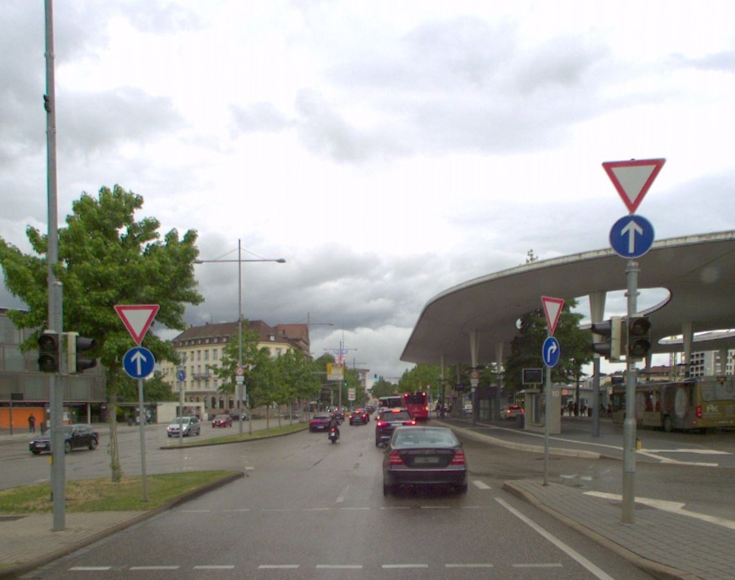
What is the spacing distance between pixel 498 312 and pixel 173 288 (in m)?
27.5

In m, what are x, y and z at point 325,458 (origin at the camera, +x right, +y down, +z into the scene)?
(-1.51, 5.89, 20.79)

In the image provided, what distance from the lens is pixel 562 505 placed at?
9.42 meters

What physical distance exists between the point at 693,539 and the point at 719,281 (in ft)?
86.6

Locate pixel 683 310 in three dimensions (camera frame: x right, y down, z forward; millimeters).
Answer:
(19924, 1493, 39653)

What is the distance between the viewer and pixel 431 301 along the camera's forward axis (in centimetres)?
3770

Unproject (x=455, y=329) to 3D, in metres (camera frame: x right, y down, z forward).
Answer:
(6.58, 3.14, 46.90)

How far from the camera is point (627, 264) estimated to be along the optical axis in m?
8.75

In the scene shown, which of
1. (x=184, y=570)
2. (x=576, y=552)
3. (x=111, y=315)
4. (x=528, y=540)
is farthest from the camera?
(x=111, y=315)

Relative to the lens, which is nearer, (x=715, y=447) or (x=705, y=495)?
(x=705, y=495)

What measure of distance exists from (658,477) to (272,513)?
30.0 ft

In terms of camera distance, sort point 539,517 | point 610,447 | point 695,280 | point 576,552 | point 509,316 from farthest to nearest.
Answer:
point 509,316 > point 695,280 > point 610,447 > point 539,517 > point 576,552

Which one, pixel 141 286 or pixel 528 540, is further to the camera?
pixel 141 286

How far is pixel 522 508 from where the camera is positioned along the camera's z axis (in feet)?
30.6

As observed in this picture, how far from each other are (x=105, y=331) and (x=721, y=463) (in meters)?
15.8

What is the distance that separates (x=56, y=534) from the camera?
7.42 meters

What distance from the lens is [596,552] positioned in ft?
20.6

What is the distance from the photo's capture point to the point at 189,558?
6353mm

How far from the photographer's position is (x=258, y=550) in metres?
6.57

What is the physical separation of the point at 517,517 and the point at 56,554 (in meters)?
6.23

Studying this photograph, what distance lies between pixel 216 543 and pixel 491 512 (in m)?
4.33

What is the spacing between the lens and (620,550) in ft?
20.6
